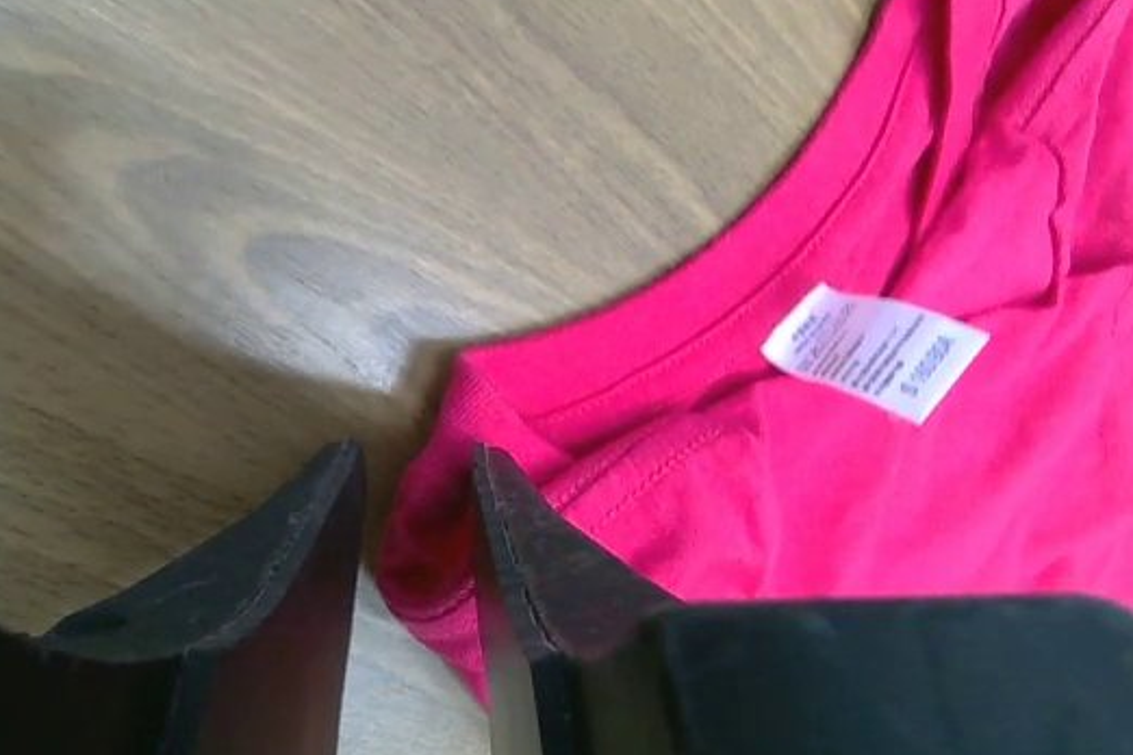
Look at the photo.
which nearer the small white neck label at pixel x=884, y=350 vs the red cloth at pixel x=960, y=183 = the small white neck label
